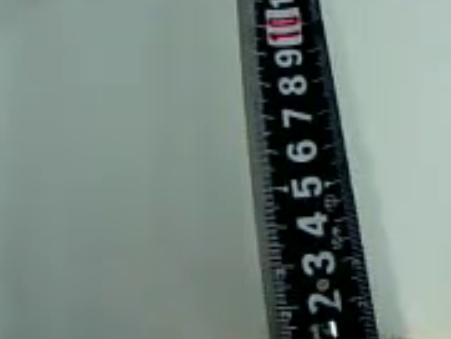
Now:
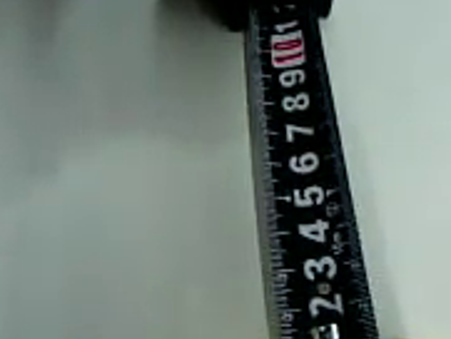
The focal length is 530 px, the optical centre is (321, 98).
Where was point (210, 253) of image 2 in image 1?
[203, 25]
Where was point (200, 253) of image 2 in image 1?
[195, 26]
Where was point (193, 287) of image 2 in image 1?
[188, 52]
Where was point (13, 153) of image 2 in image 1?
out of view
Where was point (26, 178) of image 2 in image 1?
out of view
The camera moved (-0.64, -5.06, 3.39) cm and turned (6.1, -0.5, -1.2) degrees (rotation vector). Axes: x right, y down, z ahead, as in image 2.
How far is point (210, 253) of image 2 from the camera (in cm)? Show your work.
Same point in image 1: (203, 25)
Lens distortion: too large to triangulate
Depth by eye ≈ 14.4 cm
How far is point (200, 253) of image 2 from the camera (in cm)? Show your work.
Same point in image 1: (195, 26)
Lens distortion: too large to triangulate
Depth by eye ≈ 14.4 cm
